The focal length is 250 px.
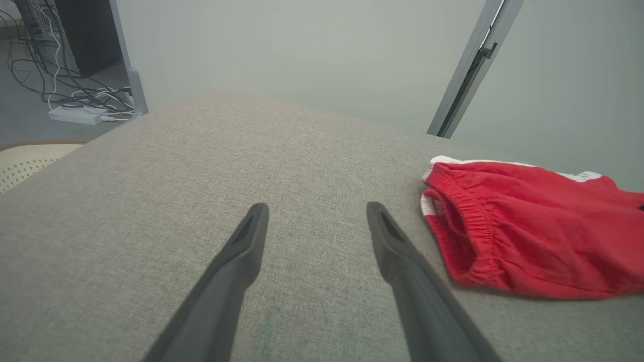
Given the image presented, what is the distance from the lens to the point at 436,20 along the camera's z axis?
21.14 inches

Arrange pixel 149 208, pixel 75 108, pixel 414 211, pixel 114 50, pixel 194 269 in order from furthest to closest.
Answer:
pixel 114 50 > pixel 75 108 > pixel 414 211 > pixel 149 208 > pixel 194 269

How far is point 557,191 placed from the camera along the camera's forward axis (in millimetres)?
203

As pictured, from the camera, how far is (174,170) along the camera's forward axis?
0.233 metres

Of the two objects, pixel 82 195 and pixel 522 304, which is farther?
pixel 82 195

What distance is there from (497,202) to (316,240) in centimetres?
13.5

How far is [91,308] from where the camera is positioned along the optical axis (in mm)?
139

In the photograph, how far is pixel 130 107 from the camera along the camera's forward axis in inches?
41.83

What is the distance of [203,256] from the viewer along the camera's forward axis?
170 mm

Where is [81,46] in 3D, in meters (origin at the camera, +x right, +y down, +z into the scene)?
(-1.149, -0.692, 1.117)

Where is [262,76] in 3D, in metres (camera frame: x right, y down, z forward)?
(-0.167, -0.325, 0.701)

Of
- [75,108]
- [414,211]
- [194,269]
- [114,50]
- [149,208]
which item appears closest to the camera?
[194,269]

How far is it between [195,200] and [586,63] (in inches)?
32.18

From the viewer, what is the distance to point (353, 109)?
2.285 feet

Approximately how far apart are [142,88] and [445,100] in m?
0.950

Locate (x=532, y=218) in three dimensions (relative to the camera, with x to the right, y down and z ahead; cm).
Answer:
(14.5, 2.0, 16.6)

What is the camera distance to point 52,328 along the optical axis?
129mm

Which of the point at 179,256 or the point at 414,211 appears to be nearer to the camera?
the point at 179,256

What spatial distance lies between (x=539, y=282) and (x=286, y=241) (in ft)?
0.591

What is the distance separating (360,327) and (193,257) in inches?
4.70

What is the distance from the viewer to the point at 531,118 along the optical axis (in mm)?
610

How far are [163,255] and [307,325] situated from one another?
0.108m

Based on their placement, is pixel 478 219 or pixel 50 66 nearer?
pixel 478 219
